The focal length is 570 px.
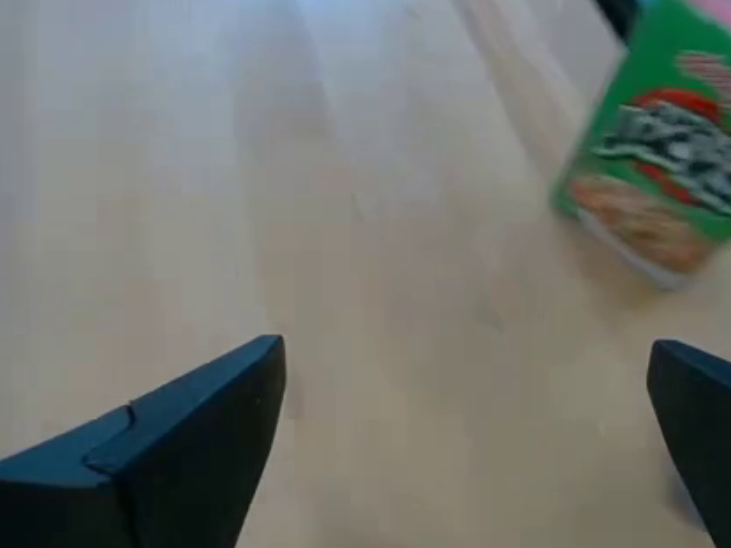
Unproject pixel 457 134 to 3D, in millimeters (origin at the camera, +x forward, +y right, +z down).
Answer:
(293, 48, -73)

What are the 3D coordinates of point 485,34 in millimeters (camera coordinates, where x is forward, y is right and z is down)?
(330, 71, -142)

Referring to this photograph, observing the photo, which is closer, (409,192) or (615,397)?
(615,397)

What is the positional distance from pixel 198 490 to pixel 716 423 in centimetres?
7.5

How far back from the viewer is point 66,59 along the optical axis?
0.305 m

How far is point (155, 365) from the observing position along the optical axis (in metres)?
0.231

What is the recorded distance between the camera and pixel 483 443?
220 mm

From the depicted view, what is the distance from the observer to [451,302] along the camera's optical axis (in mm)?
248

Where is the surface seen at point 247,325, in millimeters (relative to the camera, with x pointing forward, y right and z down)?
(240, -48, 21)

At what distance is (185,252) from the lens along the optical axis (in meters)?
0.255

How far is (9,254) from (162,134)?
8.5 cm

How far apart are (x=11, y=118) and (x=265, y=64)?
12.5 cm

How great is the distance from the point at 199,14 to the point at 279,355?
28.3 centimetres

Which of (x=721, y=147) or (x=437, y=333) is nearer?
(x=721, y=147)

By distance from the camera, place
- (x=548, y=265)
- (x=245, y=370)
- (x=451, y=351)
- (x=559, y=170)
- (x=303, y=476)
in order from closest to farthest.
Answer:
(x=245, y=370) < (x=303, y=476) < (x=451, y=351) < (x=548, y=265) < (x=559, y=170)

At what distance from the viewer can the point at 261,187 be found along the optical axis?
10.72 inches

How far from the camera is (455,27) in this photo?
1.090 ft

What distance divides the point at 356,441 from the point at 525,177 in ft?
0.505

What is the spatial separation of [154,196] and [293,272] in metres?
0.075

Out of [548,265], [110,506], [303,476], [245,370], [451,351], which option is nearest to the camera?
[110,506]

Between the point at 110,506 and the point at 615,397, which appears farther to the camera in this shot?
the point at 615,397

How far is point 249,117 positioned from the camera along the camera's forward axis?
0.292 meters

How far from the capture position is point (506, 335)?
0.242 m
